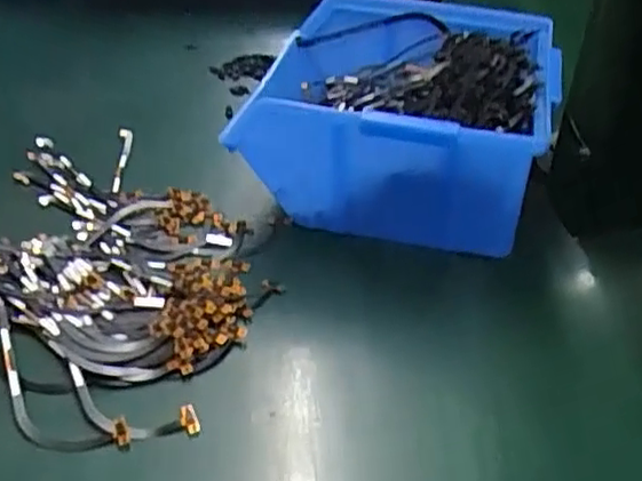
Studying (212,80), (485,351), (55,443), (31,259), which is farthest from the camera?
(212,80)

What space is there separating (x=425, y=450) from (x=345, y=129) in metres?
0.18

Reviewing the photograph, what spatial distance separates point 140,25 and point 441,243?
0.36 m

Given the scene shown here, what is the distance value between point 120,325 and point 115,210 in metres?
0.07

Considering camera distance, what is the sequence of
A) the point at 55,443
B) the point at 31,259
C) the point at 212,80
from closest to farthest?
the point at 55,443
the point at 31,259
the point at 212,80

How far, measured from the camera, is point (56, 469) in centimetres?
24.2

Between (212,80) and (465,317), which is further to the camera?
(212,80)

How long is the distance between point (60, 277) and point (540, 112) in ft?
0.67

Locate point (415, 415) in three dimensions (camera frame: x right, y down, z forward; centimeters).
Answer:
(4.7, 8.6, 36.2)

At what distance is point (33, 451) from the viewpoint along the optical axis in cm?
24.6

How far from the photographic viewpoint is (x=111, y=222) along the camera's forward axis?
33.4 centimetres

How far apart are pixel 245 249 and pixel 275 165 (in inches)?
1.58

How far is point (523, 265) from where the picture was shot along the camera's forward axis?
12.65 inches

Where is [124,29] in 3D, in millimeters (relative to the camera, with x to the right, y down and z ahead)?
(-151, -164, 593)

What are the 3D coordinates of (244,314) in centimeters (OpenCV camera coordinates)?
(-2.9, 2.8, 28.9)

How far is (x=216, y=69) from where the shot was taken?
44.5cm

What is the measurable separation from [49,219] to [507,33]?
224 millimetres

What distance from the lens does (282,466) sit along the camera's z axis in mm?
242

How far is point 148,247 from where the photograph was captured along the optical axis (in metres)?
0.32

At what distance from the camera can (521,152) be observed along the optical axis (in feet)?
0.92

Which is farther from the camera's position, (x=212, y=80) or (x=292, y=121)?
(x=212, y=80)

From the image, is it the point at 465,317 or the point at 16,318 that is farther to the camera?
the point at 465,317

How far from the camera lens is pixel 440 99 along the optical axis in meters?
0.31
